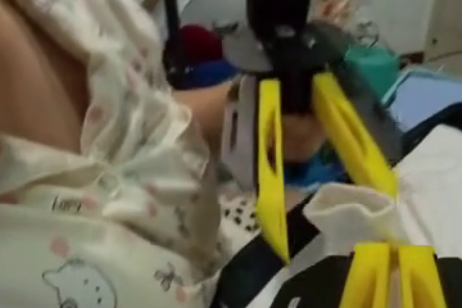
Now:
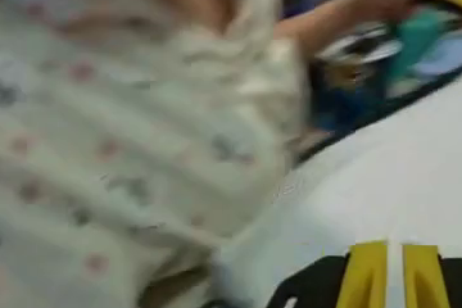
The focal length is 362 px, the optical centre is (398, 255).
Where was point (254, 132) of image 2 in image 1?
[122, 275]
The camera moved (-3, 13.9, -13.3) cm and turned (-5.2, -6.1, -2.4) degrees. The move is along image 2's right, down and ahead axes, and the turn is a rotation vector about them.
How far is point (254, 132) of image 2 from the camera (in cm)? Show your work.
Match in image 1: (122, 275)
Lens distortion: too large to triangulate
Depth ≈ 42.9 cm
